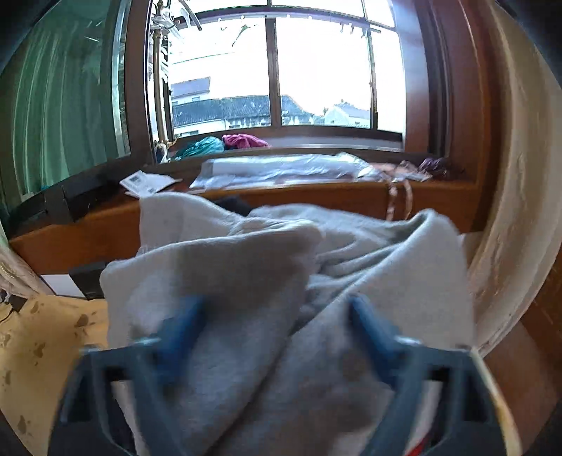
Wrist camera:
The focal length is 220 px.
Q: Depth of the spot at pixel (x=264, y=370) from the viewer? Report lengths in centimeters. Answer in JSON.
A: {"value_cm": 8.0}
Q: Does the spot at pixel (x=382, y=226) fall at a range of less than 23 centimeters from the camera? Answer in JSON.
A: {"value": true}
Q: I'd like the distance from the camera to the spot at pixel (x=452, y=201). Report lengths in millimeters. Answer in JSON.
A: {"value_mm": 309}
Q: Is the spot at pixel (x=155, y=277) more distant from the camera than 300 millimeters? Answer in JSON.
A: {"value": false}
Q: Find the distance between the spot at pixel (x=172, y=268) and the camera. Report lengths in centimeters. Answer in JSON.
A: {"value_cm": 11.7}
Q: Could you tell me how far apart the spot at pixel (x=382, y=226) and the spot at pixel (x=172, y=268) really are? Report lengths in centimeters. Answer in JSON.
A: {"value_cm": 17.0}
